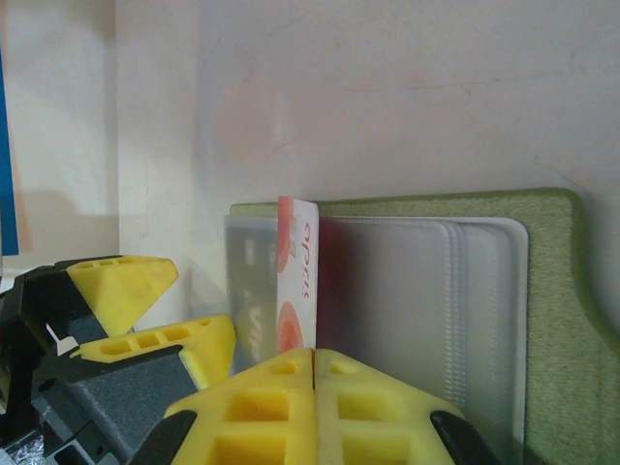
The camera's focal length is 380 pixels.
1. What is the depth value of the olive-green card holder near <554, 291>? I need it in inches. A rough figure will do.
3 inches
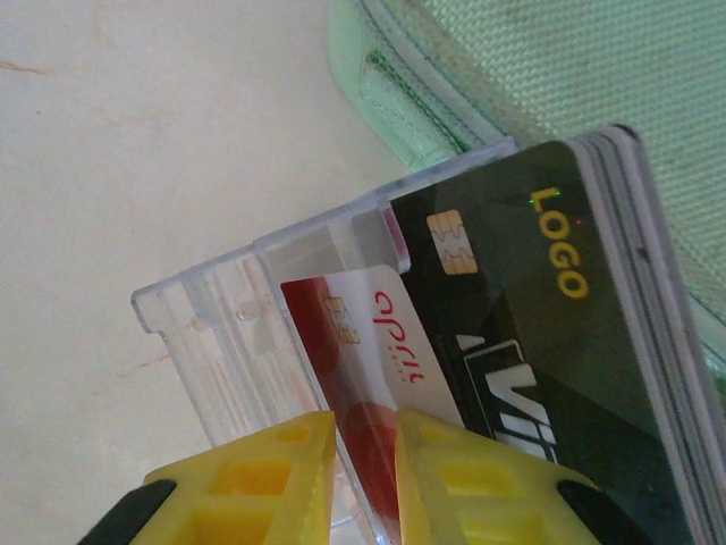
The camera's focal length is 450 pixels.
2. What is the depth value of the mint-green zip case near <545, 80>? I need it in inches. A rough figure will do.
3 inches
